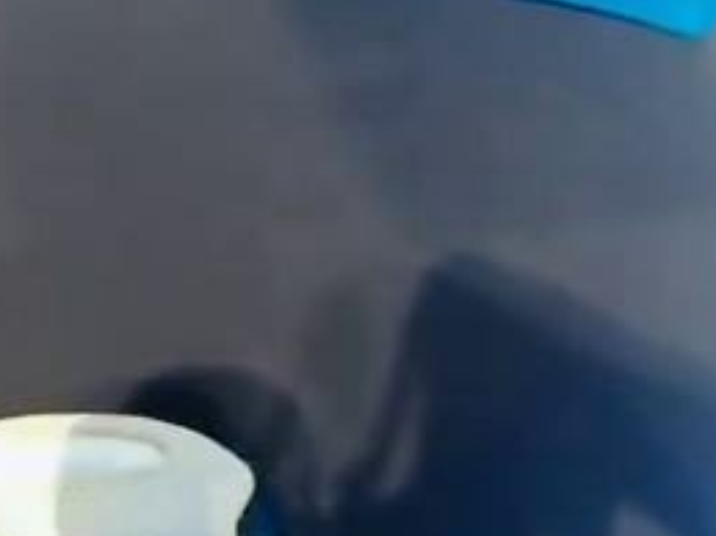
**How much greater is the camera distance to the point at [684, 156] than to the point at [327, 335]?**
That's about 132 mm.

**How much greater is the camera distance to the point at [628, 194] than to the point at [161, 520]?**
That's about 181 mm.

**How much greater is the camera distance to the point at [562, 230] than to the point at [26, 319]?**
That's about 95 mm.

